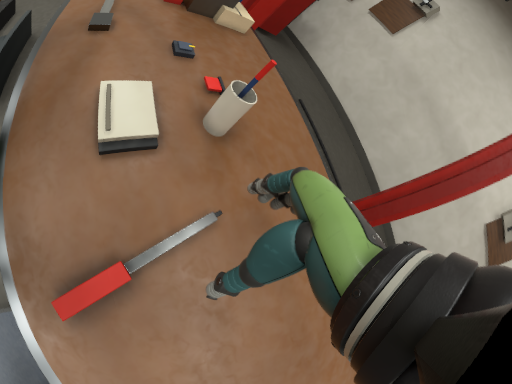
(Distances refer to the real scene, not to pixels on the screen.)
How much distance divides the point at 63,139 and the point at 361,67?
4.851 metres

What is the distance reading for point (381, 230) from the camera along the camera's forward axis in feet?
11.491

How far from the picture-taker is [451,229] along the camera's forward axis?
2.510 m

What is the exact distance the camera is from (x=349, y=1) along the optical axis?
2.852m

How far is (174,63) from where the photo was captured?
45.1 cm

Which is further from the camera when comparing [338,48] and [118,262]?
[338,48]

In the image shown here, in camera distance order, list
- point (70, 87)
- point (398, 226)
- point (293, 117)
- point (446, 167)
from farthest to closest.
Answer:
point (398, 226), point (446, 167), point (293, 117), point (70, 87)

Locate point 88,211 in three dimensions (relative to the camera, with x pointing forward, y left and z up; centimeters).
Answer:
(24.2, 27.4, -3.2)

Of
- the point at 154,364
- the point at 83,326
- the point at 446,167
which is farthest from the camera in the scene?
the point at 446,167

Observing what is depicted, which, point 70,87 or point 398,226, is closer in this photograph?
point 70,87

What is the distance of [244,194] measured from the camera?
0.461 m

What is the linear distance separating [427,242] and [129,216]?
470.5 centimetres

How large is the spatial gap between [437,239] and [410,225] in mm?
717

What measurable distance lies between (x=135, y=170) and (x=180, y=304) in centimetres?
25.4

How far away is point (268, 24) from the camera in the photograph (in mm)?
2954

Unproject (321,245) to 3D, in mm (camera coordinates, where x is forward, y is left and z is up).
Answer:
(82, -29, -24)

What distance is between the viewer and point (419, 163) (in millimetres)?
2918

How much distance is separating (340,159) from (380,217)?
1.972 metres

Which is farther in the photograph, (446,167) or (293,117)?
(446,167)

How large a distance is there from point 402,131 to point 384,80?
113.5cm

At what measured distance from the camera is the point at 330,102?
156.04 inches

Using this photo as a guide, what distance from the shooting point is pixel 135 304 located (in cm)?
24.3

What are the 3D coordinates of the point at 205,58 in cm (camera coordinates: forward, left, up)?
(53.8, 16.7, 44.1)
